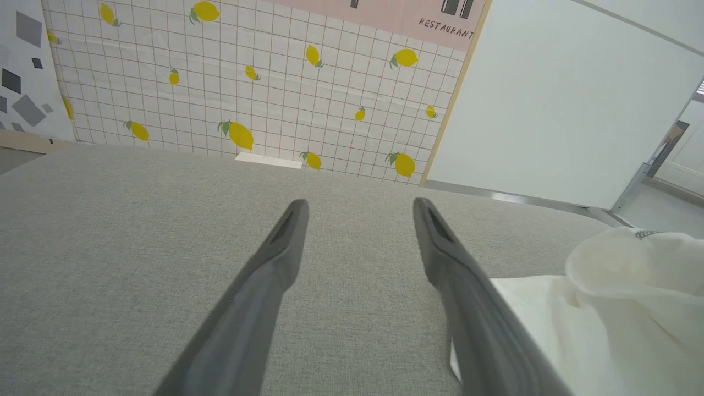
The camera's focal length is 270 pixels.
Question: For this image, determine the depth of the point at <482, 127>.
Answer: It's about 115.7cm away.

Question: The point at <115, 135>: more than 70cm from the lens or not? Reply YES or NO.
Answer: YES

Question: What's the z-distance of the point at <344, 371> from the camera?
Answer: About 19.8cm.

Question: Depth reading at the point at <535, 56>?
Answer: Maybe 102.0cm.

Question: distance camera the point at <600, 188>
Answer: About 134.0cm.

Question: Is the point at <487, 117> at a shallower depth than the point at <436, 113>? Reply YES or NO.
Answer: NO

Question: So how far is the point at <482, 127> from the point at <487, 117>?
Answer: About 4.6cm.

